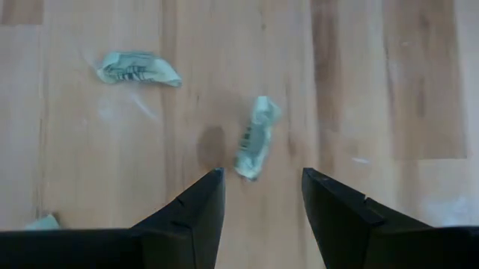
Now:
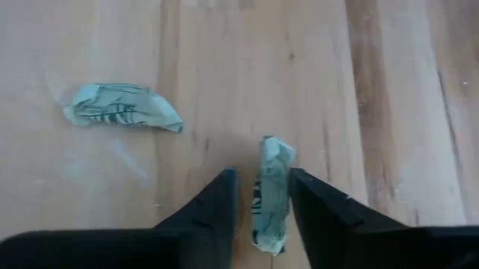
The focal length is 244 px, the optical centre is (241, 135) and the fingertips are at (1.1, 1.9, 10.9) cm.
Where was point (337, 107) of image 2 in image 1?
[298, 66]
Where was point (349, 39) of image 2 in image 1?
[311, 10]
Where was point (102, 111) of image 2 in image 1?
[123, 72]
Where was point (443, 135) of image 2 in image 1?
[382, 86]
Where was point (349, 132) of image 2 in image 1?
[306, 86]
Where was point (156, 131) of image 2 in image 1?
[161, 85]
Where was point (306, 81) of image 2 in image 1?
[274, 46]
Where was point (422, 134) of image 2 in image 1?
[365, 86]
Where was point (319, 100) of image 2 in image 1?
[284, 61]
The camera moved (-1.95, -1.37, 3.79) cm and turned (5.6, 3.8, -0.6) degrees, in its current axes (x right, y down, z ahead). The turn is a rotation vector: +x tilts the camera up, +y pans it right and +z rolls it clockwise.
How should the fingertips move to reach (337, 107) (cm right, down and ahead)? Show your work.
In image 1: (298, 66)
Lens distortion: small
Corrected for the turn = (298, 66) rotated by (-5.6, -3.8, 0.6) degrees = (281, 92)
Disparity in x = 281 − 337 = -56 px
Pixels from centre = 281 − 241 = 40 px
Depth = (focal length × move right − pixels from centre × move ahead) / disparity = (244 × (-1.95) − 40 × 3.79) / (-56) = (-475.8 − 151.6) / (-56) = -627.4 / (-56) = 11.2 cm
Right of the camera = (x − centre x) × depth / focal length = (337 − 241) × 11.2 / 244 = 4.4 cm
Down from the camera = (y − centre y) × depth / focal length = (107 − 135) × 11.2 / 244 = -1.3 cm
From the fingertips = (right, down, depth) − fingertips = (4.4, -1.3, 11.2) − (1.1, 1.9, 10.9) = (3.3, -3.2, 0.3) cm
Between the fingers? no
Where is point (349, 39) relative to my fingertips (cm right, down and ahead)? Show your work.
In image 1: (311, 10)
Lens distortion: small
Corrected for the turn = (311, 10) rotated by (-5.6, -3.8, 0.6) degrees = (292, 41)
Disparity in x = 292 − 349 = -57 px
Pixels from centre = 292 − 241 = 51 px
Depth = (focal length × move right − pixels from centre × move ahead) / disparity = (244 × (-1.95) − 51 × 3.79) / (-57) = (-475.8 − 193.29) / (-57) = -669.09 / (-57) = 11.7 cm
Right of the camera = (x − centre x) × depth / focal length = (349 − 241) × 11.7 / 244 = 5.2 cm
Down from the camera = (y − centre y) × depth / focal length = (39 − 135) × 11.7 / 244 = -4.6 cm
From the fingertips = (right, down, depth) − fingertips = (5.2, -4.6, 11.7) − (1.1, 1.9, 10.9) = (4.1, -6.5, 0.8) cm
Between the fingers? no
